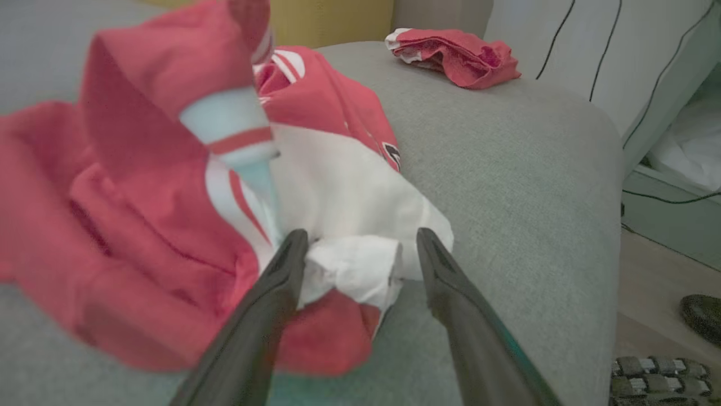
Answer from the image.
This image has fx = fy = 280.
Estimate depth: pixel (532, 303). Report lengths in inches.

about 5.7 inches

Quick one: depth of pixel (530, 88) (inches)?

about 14.4 inches

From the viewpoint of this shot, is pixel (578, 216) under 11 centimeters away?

no

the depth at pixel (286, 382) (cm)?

about 10.7 centimeters

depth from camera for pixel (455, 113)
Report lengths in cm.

about 28.1 centimeters

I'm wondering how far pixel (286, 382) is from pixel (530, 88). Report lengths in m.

about 0.437 meters

